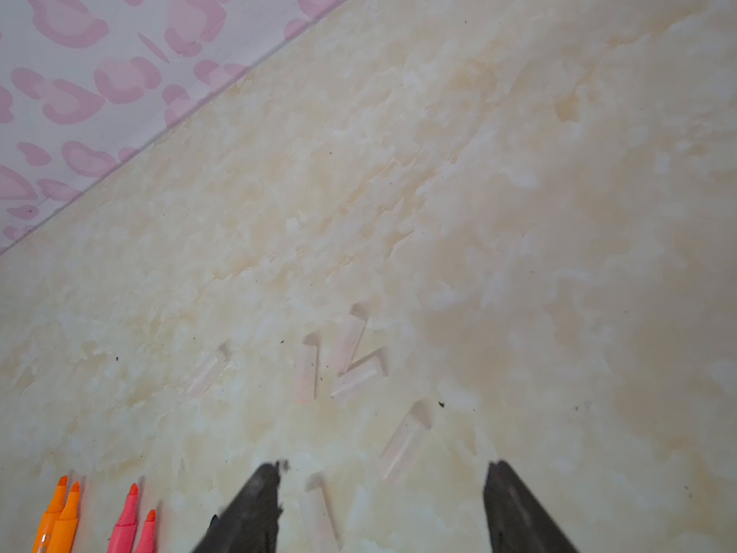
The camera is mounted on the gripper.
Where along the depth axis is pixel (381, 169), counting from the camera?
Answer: Pixel (381, 169) is at a depth of 11.6 inches.
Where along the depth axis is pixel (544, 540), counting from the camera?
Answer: Pixel (544, 540) is at a depth of 2.6 inches.
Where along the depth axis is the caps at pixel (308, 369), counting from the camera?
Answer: The caps at pixel (308, 369) is at a depth of 10.6 inches.
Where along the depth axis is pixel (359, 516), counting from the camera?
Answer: Pixel (359, 516) is at a depth of 8.8 inches.
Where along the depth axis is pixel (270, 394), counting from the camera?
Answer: Pixel (270, 394) is at a depth of 11.0 inches.
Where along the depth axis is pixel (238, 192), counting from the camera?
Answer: Pixel (238, 192) is at a depth of 14.5 inches.
